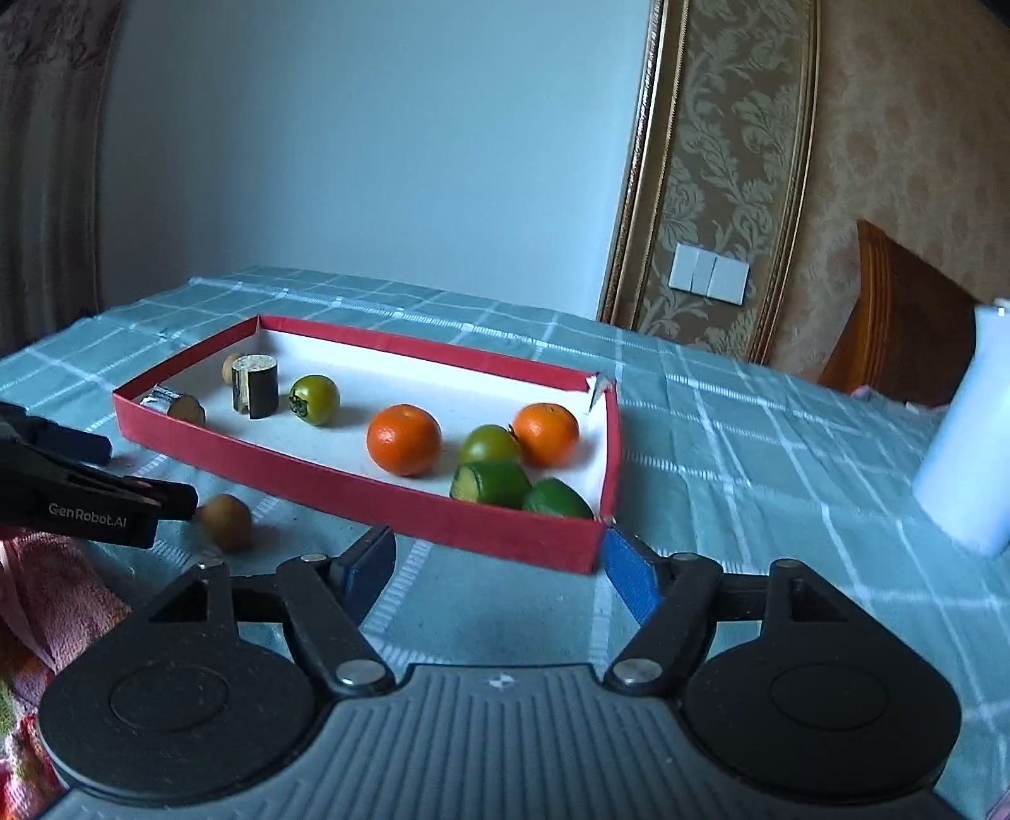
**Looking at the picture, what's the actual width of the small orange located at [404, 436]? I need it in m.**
0.044

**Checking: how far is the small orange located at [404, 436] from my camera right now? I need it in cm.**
26.2

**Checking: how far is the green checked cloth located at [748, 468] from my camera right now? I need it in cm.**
35.0

